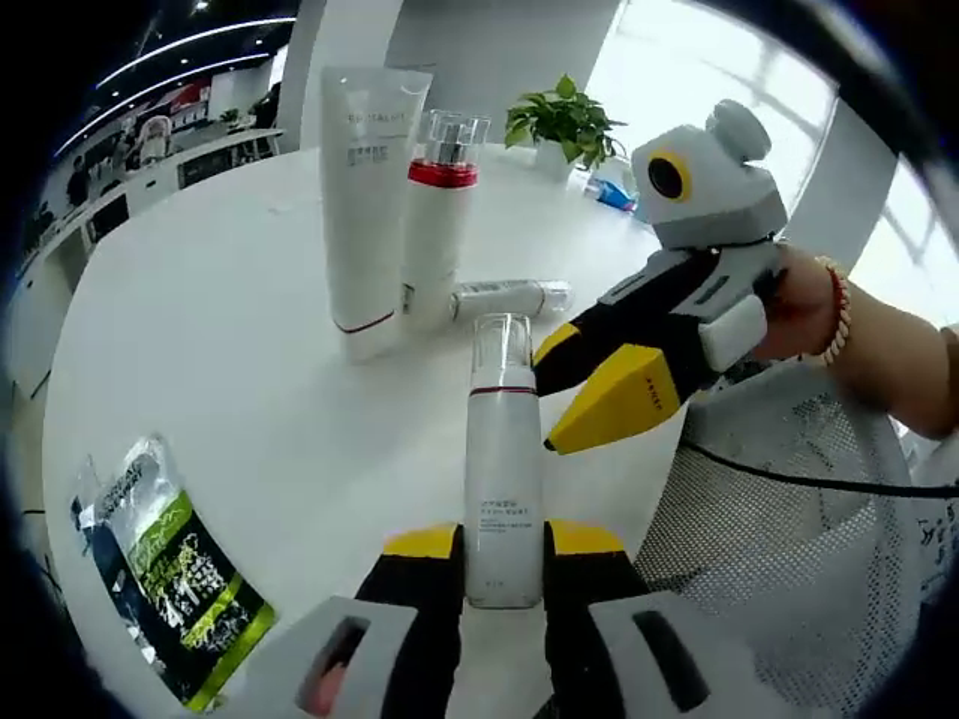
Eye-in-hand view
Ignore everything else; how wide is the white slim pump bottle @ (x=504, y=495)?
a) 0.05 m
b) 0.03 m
b
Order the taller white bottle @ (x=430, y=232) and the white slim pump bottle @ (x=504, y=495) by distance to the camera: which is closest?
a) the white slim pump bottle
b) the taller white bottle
a
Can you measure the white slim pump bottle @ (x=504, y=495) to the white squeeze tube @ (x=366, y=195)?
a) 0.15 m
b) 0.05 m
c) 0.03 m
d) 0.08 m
a
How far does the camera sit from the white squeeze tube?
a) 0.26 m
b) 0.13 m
b
